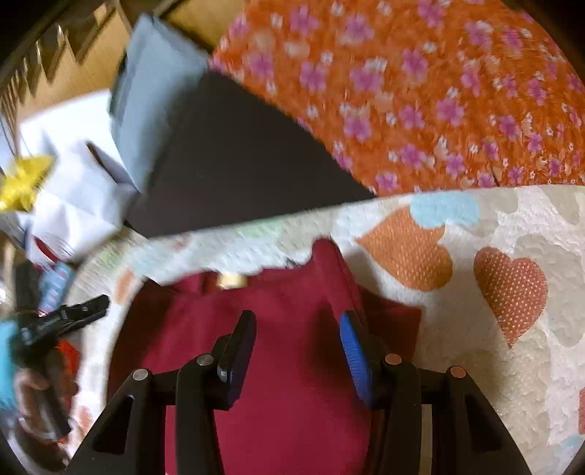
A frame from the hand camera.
Relative to the camera, point (433, 283) sits at a depth of 17.6cm.
The camera is separated from point (311, 205) by 31.7cm.
Looking through the camera, point (373, 115) is about 19.8cm away.
